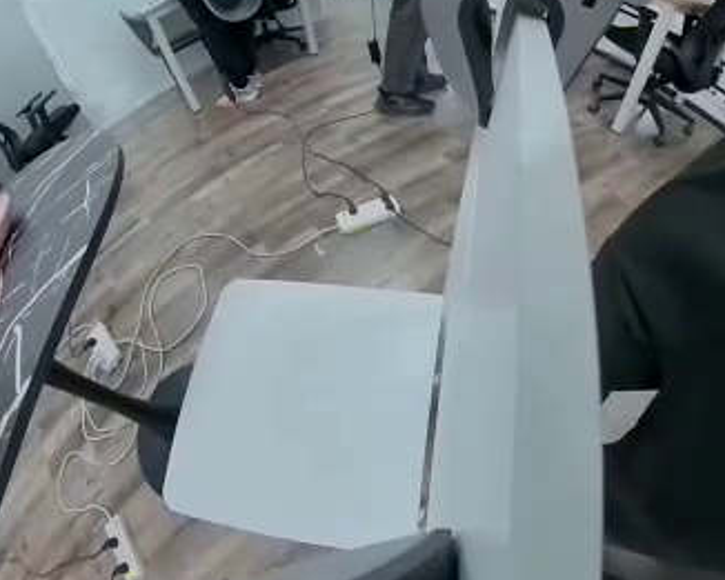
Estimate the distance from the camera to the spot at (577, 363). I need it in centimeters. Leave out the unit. 6.0
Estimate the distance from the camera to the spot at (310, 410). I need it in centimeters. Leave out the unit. 46.8
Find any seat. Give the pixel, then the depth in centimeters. (301, 421), 46.1 cm
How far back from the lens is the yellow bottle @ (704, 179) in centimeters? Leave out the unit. not in view
